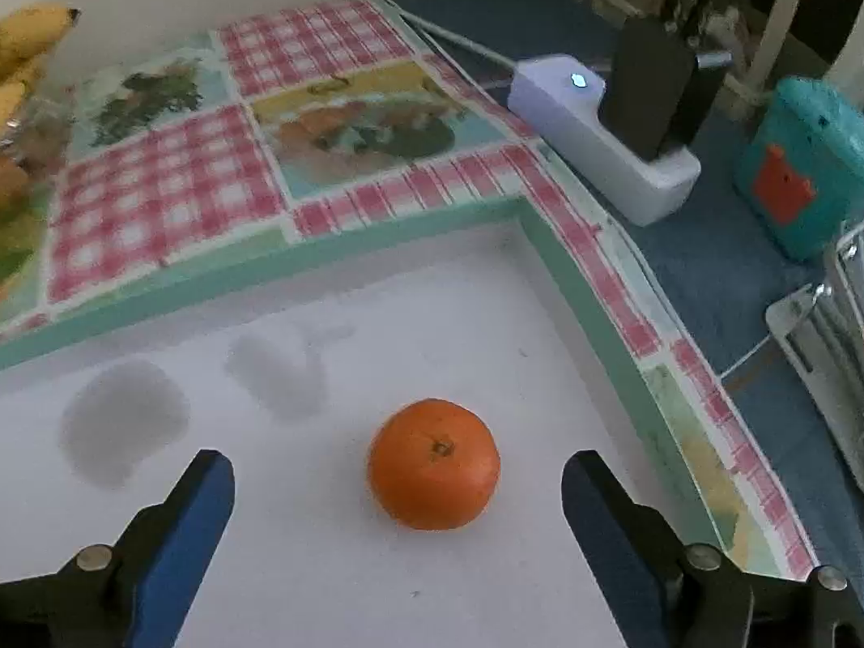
2 centimetres: is the larger orange wider than that?
A. No
B. Yes
B
